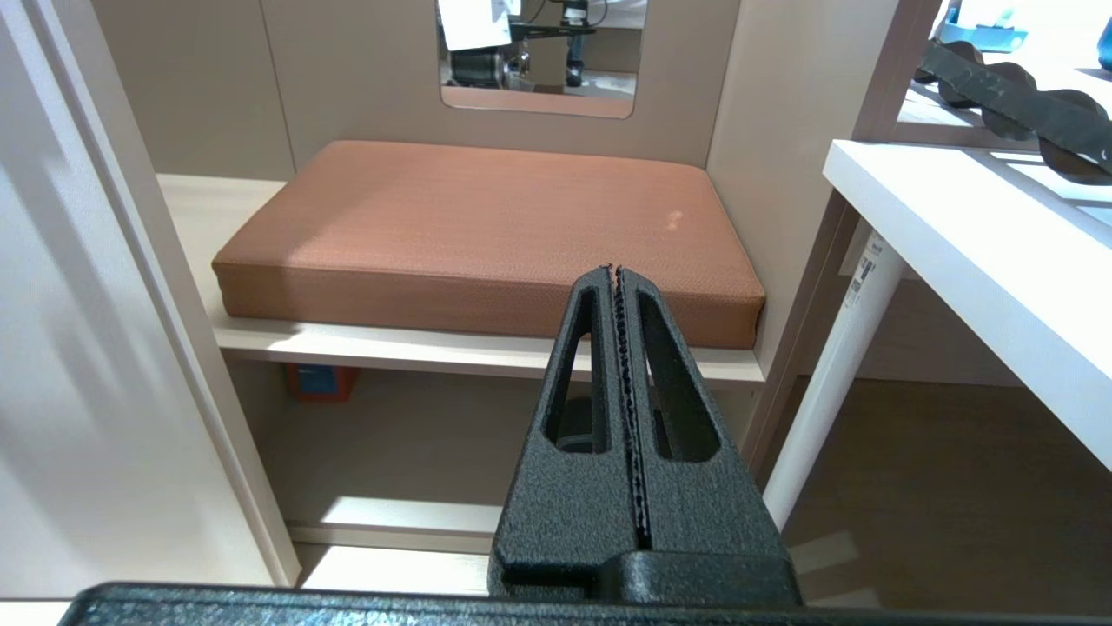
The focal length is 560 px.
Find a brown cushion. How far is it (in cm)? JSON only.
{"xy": [438, 237], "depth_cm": 72.7}
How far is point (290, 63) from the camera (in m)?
0.95
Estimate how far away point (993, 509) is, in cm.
108.0
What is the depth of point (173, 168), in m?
1.06
